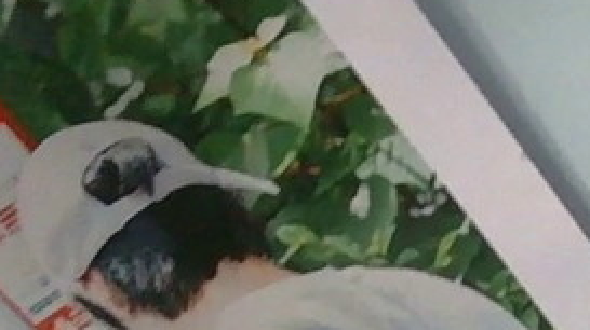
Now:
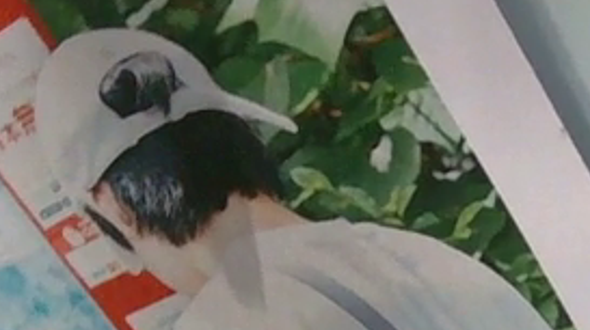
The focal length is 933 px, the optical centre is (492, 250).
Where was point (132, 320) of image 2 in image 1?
out of view
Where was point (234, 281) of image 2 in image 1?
out of view
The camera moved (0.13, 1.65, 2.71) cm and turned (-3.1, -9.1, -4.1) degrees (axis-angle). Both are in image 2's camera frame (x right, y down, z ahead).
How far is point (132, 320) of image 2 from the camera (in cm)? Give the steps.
In image 1: out of view, so can't triangulate
Estimated depth ≈ 16.7 cm
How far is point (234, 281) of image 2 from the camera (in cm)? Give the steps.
In image 1: out of view, so can't triangulate
Estimated depth ≈ 15.9 cm
